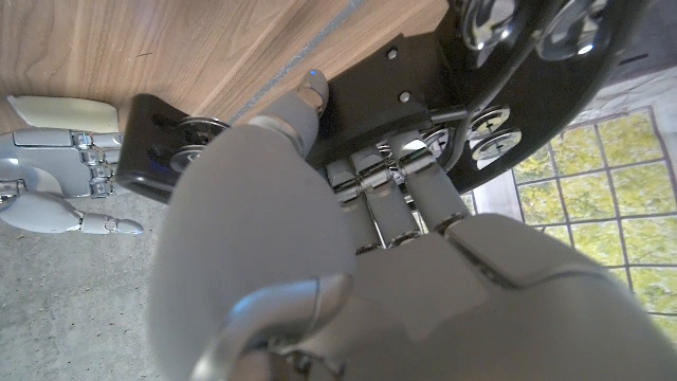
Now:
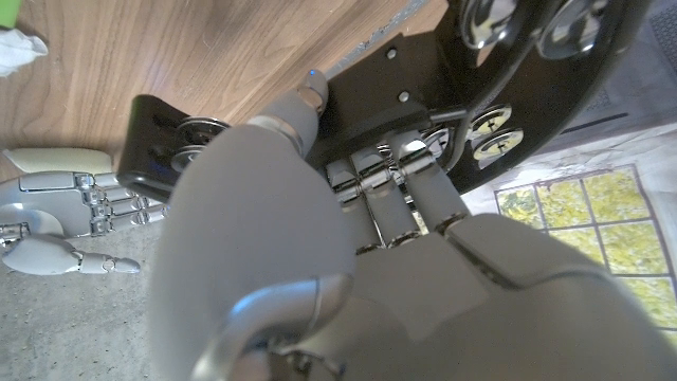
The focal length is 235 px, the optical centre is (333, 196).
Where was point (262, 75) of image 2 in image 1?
[274, 14]
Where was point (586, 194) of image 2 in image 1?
[600, 139]
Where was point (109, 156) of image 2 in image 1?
[115, 109]
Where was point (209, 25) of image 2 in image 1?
out of view
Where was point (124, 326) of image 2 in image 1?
[136, 291]
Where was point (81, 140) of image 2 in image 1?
[87, 89]
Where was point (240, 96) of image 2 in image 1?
[250, 41]
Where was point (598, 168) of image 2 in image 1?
[613, 112]
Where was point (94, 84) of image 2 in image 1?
[101, 16]
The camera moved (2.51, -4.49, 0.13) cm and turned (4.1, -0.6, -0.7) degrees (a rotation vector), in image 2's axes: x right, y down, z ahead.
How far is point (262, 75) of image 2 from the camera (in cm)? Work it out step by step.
Same point in image 1: (274, 14)
Lens distortion: small, but non-square pixels can throw off triangulation
Estimated depth ~ 32.3 cm
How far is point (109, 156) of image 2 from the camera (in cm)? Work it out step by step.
Same point in image 1: (115, 109)
Lens distortion: small, but non-square pixels can throw off triangulation
Estimated depth ~ 39.5 cm
